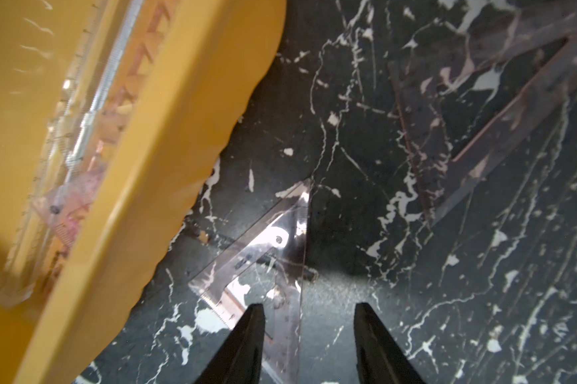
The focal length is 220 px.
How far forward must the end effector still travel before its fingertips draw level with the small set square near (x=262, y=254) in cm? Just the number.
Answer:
2.8
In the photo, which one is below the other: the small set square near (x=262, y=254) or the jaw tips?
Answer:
the jaw tips
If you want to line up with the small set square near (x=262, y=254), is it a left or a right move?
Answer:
left
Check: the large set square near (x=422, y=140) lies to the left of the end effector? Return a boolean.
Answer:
false
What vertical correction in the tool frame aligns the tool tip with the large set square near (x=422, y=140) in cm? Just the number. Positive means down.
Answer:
-6.1
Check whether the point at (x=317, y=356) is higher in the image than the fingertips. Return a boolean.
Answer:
false
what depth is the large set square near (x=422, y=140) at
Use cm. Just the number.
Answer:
10.0
